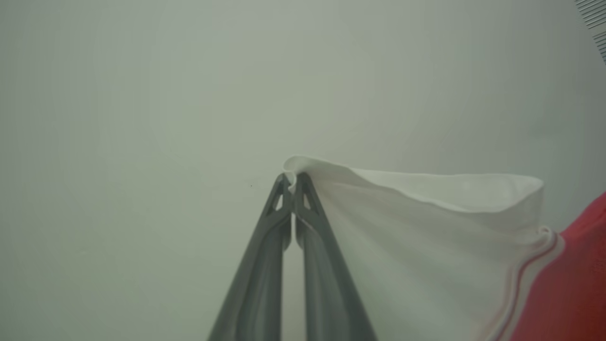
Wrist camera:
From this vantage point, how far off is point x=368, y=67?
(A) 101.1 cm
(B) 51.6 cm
(B)
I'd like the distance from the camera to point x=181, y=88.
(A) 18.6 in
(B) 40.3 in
(A)
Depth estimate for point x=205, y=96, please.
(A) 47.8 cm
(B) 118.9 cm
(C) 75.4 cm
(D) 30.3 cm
(A)
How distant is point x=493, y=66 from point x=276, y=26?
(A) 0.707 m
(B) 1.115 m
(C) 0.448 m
(C)
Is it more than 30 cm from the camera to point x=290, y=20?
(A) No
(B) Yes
(B)
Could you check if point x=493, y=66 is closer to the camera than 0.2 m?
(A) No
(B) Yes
(A)
